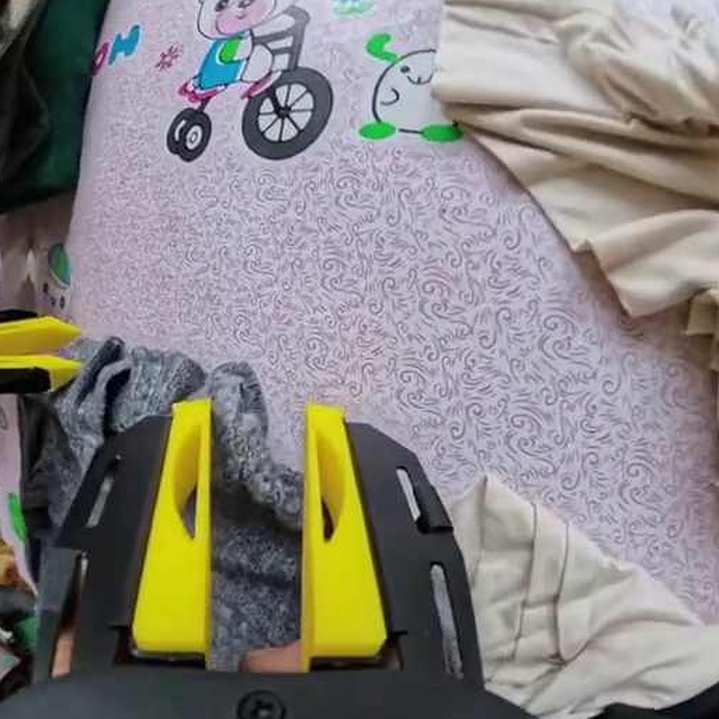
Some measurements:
Seen from the camera, the spot at 400,157 lies at a depth of 19.2 cm.
The scene depth at the spot at 469,259 is 18.3 cm.
The distance from the camera to the spot at 232,176 is 23.8 cm.
Of the spot at 110,101 and the spot at 436,350, the one in front from the camera's view is the spot at 436,350.
